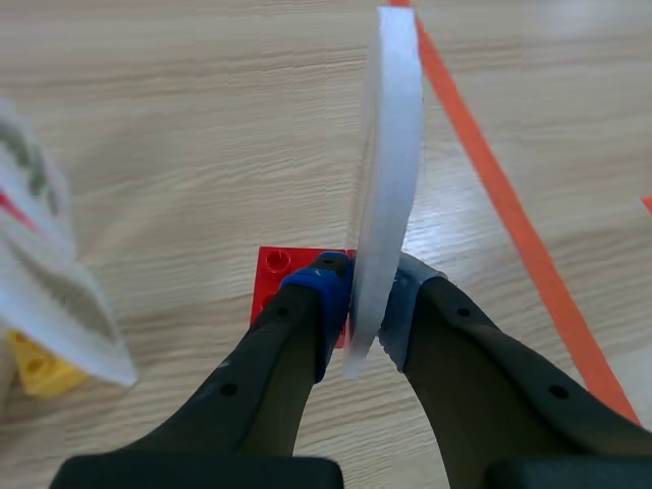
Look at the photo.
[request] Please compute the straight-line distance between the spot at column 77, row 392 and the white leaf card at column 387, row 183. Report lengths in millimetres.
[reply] 181 millimetres.
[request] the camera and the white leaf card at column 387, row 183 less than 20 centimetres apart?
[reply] Yes.
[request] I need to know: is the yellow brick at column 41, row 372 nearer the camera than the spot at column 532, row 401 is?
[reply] No.
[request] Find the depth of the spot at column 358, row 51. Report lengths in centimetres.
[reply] 32.3 centimetres.
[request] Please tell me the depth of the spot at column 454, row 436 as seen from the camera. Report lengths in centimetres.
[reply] 10.7 centimetres.
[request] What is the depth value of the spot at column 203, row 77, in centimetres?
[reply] 28.8 centimetres.
